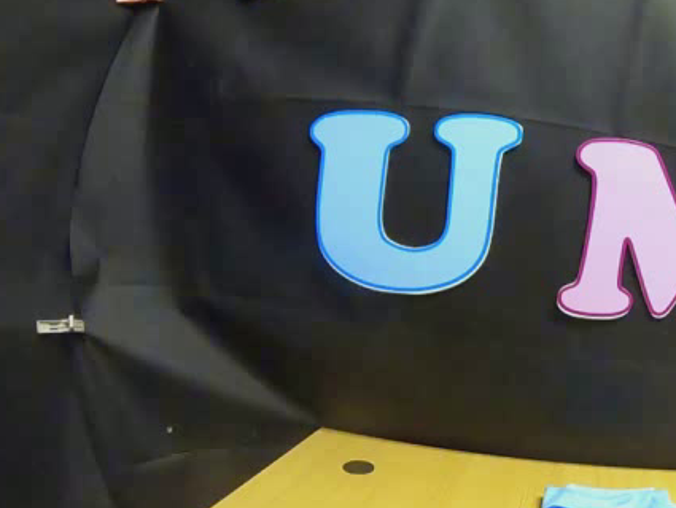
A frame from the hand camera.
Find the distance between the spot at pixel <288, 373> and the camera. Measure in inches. 37 in
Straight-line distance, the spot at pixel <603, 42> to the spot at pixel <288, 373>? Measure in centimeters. 85 cm
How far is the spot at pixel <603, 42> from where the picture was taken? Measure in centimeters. 69 cm
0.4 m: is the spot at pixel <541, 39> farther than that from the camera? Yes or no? Yes
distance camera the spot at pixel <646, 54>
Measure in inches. 26 in
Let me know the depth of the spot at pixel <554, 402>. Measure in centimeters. 75 cm
